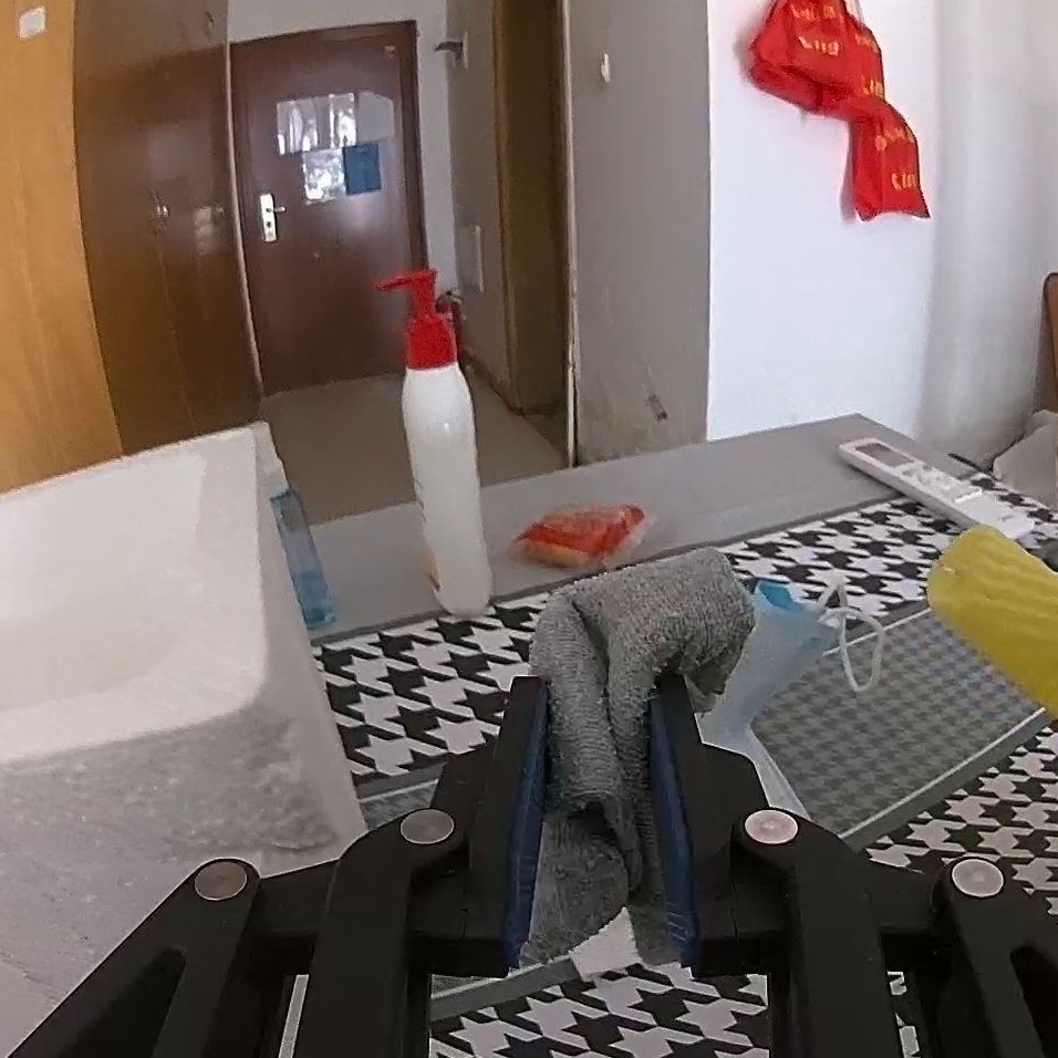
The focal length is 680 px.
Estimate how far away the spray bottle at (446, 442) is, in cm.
36.5
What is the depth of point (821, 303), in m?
1.499
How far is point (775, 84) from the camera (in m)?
1.172
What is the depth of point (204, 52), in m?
2.008
